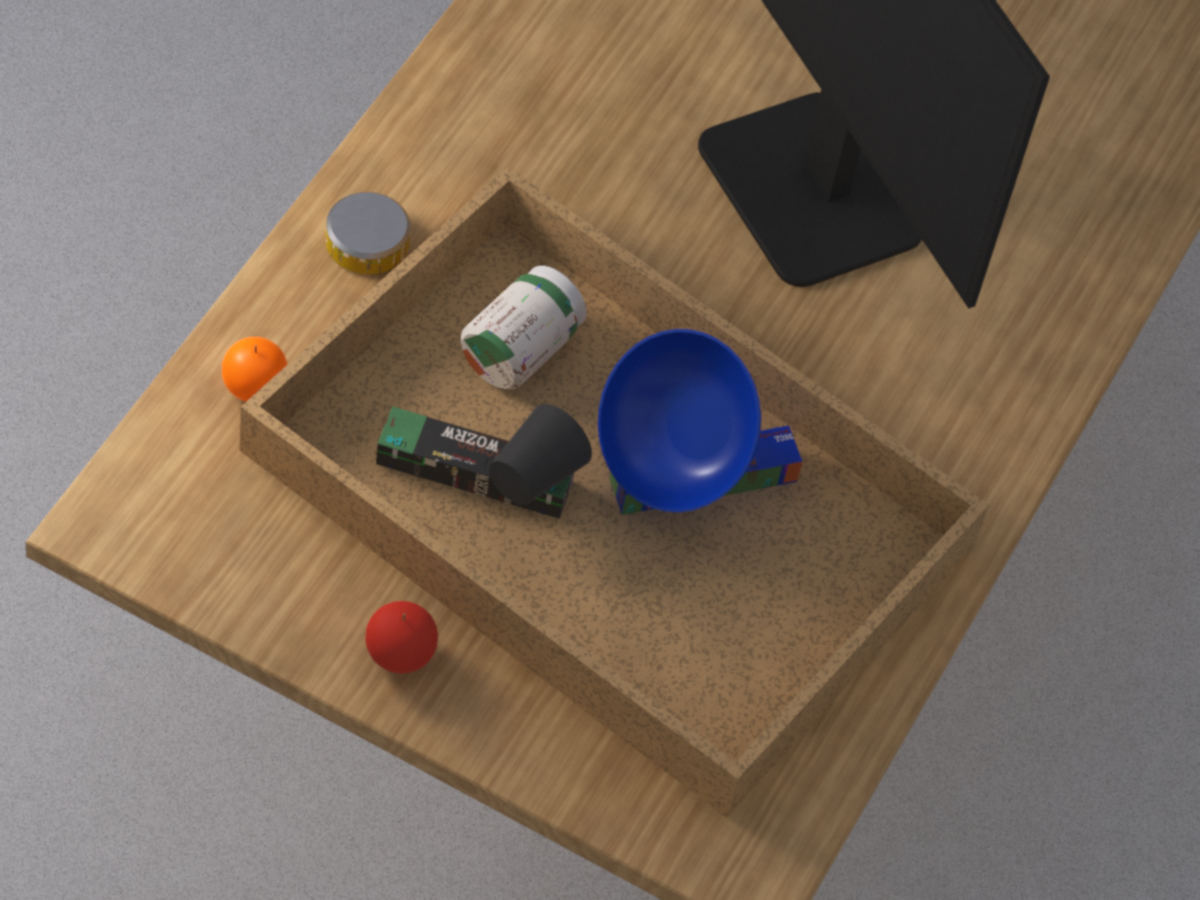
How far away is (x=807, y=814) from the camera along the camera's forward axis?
10.554 ft

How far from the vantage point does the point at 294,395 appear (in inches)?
132.79

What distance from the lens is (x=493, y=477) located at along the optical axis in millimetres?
3305

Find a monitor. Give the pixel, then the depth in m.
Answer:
[913,122], 3.349 m

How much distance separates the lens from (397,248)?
3491 mm

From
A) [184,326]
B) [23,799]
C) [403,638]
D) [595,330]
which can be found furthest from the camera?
[184,326]

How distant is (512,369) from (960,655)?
3.224ft

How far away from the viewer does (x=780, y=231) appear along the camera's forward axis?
11.753 ft

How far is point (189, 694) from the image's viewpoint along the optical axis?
402.6 cm

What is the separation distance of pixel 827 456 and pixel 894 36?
16.58 inches

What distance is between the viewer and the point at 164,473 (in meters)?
3.352

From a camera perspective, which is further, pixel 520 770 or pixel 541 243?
pixel 541 243

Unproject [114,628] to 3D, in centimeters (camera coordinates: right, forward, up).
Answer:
(-56.6, 406.5, -20.8)

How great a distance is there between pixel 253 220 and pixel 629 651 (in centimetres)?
131.0

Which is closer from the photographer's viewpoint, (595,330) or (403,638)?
(403,638)

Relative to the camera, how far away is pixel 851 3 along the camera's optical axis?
3384mm

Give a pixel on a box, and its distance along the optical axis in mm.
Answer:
(453,458), 3348 mm

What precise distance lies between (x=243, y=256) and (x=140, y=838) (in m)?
0.828

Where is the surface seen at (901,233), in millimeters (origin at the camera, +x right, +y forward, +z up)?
(311, 3597, 223)
